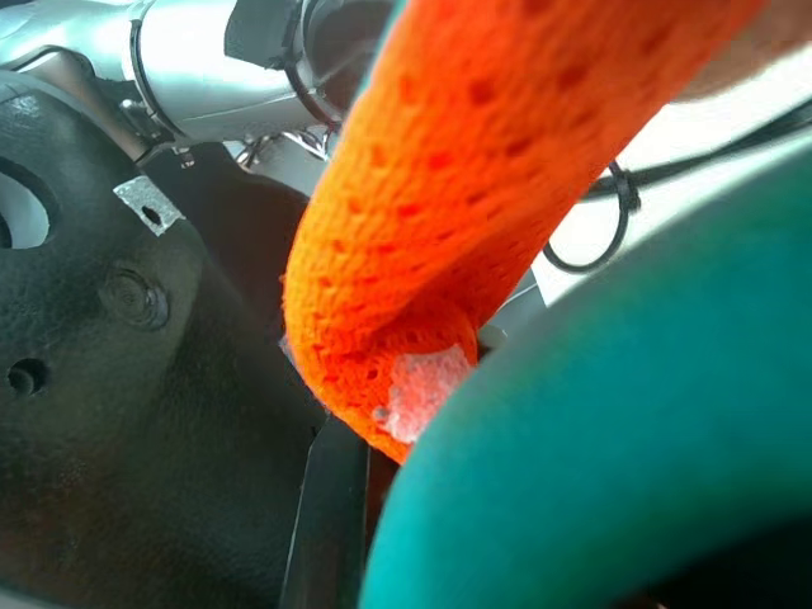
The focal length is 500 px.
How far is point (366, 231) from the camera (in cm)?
7.4
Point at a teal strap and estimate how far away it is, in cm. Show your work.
Location: (632, 438)
Endpoints: (548, 311), (689, 562)
Apparent size = sqrt((689 - 548)^2 + (562 - 311)^2) = 288 px
Physical size ≈ 3.4 cm
Distance = focal length * physical size / apparent size = 500 * 3.4 / 288 = 5.9 cm
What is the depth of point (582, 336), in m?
0.06
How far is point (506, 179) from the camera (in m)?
0.07
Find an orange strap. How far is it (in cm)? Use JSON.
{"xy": [500, 104], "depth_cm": 6.1}
